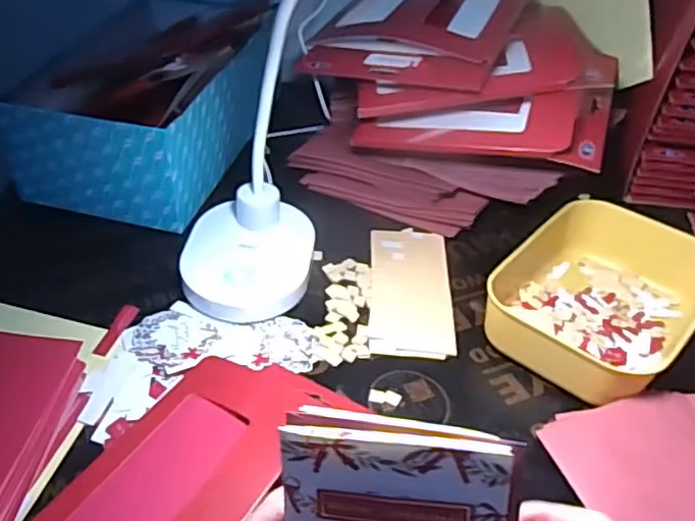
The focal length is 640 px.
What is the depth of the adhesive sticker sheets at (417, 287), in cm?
58.0
